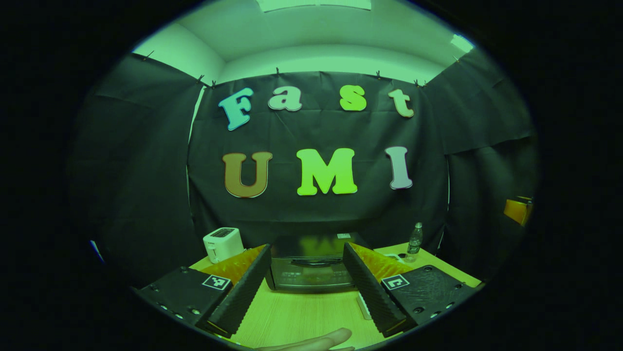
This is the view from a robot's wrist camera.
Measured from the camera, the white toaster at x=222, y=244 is 19.1 inches away.
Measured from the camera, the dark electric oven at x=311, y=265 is 13.8 inches away.
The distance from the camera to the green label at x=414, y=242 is 18.1 inches.
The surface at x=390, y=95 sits 32.4 inches from the camera.
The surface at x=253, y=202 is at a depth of 31.3 inches.
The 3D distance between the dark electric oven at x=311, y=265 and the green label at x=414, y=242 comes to 16.7 inches.
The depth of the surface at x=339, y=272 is 14.5 inches.
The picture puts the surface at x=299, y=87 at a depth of 32.9 inches.
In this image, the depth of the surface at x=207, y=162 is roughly 31.3 inches.
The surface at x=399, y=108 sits 32.2 inches from the camera.
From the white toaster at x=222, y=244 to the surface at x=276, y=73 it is 46.7 inches.
